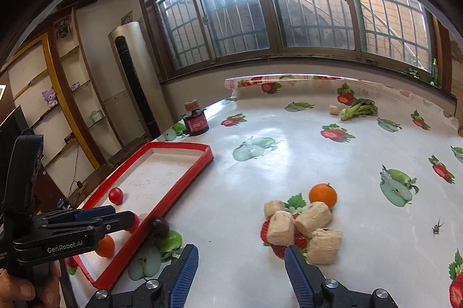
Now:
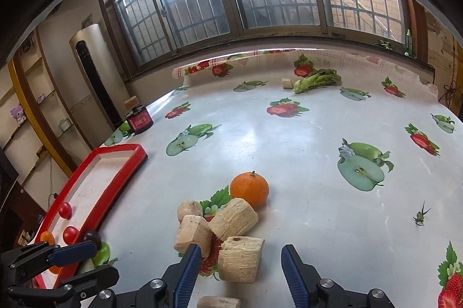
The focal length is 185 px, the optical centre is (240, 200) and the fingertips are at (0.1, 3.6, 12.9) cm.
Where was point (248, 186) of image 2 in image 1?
[327, 194]
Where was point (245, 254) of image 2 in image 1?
[333, 239]
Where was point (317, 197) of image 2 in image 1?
[367, 207]
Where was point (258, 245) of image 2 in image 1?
[340, 234]
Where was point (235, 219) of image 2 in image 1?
[318, 217]
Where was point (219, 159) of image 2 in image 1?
[289, 170]
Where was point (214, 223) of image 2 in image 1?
[303, 218]
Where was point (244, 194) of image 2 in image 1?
[324, 200]
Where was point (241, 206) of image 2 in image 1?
[323, 208]
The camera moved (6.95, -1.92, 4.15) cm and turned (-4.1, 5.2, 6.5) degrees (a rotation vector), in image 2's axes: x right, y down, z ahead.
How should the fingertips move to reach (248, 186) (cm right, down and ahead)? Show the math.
In image 1: (327, 194)
Lens distortion: too large to triangulate
Depth by eye ≈ 15.7 cm
Right of the camera = (x − centre x) × depth ÷ focal length = (248 − 240) × 15.7 ÷ 185 = 0.7 cm
Down from the camera = (y − centre y) × depth ÷ focal length = (186 − 200) × 15.7 ÷ 185 = -1.2 cm
Offset = (right, down, depth) − fingertips = (0.7, -1.2, 15.7) − (0.1, 3.6, 12.9) = (0.6, -4.8, 2.8) cm
Between the fingers? no
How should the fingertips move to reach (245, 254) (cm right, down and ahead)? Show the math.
In image 1: (333, 239)
Lens distortion: too large to triangulate
Depth by eye ≈ 11.6 cm
Right of the camera = (x − centre x) × depth ÷ focal length = (245 − 240) × 11.6 ÷ 185 = 0.3 cm
Down from the camera = (y − centre y) × depth ÷ focal length = (254 − 200) × 11.6 ÷ 185 = 3.4 cm
Offset = (right, down, depth) − fingertips = (0.3, 3.4, 11.6) − (0.1, 3.6, 12.9) = (0.2, -0.2, -1.3) cm
Between the fingers? yes
